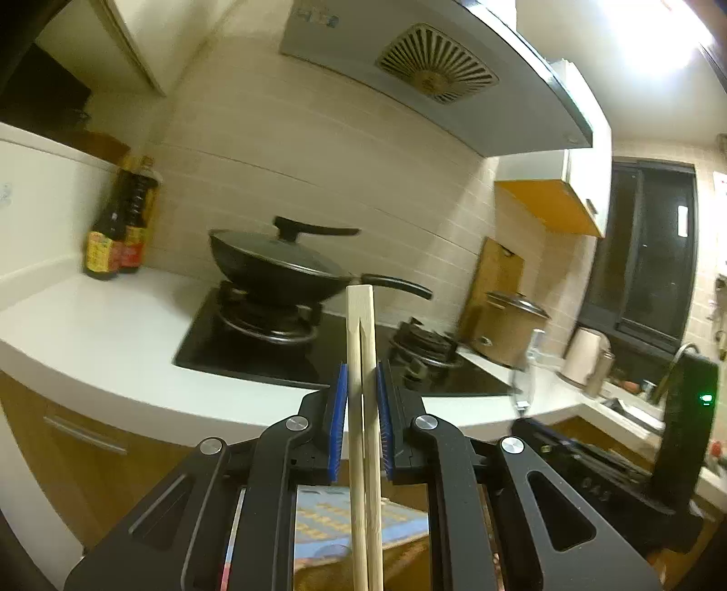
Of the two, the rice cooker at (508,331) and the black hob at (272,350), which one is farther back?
I'd go with the rice cooker.
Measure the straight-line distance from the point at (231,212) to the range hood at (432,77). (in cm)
Somewhere around 70.4 cm.
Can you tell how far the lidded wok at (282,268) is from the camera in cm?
I'd estimate 42.7 cm.
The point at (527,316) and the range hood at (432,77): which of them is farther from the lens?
That would be the point at (527,316).
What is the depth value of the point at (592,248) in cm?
The point at (592,248) sits about 118.0 cm away.
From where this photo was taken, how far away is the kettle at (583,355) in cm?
Looks like 88.7 cm.
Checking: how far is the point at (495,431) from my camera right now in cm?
It's roughly 44.9 cm from the lens.
